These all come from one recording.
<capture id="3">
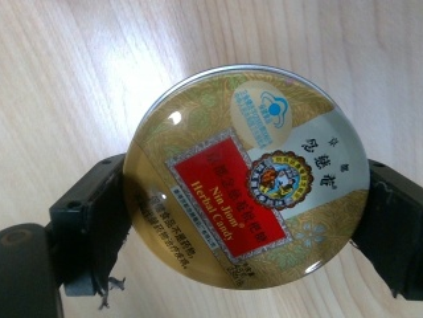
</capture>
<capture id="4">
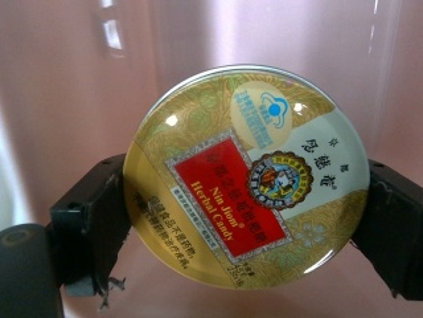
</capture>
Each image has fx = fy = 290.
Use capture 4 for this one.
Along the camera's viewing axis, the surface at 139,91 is 19.4 cm out.
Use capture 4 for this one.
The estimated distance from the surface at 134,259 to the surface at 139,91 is 14.5 cm.
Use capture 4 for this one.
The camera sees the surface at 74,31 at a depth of 18.3 cm.
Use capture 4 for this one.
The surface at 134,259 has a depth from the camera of 25.0 cm.
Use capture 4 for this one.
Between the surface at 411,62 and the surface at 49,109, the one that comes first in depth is the surface at 411,62.
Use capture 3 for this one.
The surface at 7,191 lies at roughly 18.0 cm from the camera.
